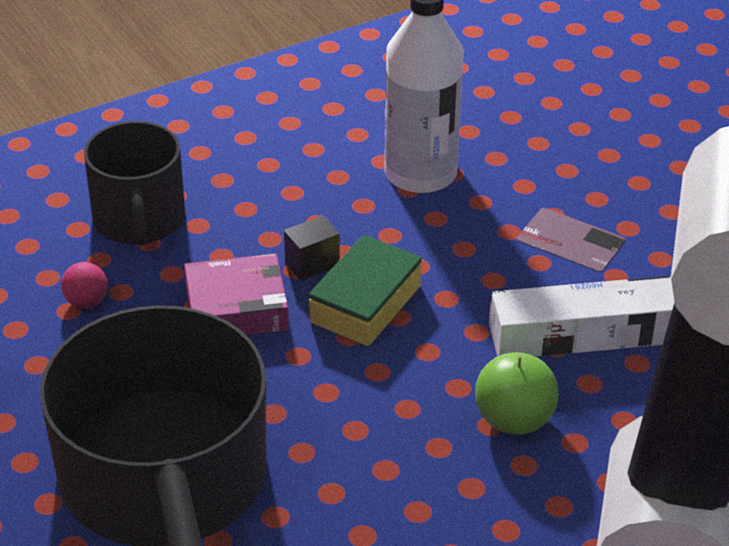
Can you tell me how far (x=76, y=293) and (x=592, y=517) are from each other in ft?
1.573

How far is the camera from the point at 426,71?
5.020ft

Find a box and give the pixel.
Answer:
(240, 292)

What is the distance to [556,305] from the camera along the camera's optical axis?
4.743ft

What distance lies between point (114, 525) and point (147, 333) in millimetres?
166

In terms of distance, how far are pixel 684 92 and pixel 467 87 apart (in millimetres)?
220

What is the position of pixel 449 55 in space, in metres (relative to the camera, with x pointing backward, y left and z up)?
(-1.535, -0.076, 0.194)

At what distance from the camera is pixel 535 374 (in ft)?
4.456

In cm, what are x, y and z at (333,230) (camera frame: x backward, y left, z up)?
(-152.0, 2.7, 3.7)

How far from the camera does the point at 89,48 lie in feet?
11.310

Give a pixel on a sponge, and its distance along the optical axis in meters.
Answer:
(365, 290), 1.468 meters

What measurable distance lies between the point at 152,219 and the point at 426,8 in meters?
0.309

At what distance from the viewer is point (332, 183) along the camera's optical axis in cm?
163.1

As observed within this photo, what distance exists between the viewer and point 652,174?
1.645m

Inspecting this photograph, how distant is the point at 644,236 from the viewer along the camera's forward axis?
1.576 m

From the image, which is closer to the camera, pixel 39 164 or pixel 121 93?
pixel 39 164

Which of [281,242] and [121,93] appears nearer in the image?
[281,242]

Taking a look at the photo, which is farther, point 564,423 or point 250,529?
point 564,423

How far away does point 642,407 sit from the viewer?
1.414 m
